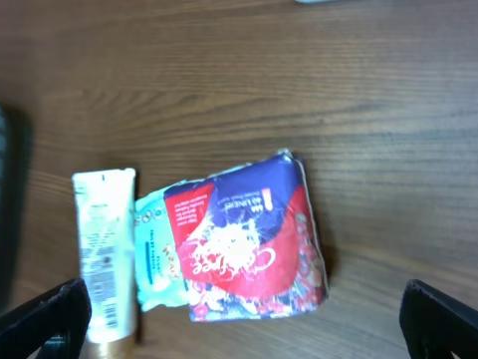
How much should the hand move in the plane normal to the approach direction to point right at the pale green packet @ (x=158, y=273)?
Go 85 millimeters to the left and 149 millimeters down.

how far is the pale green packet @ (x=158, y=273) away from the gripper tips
250 millimeters, roughly.

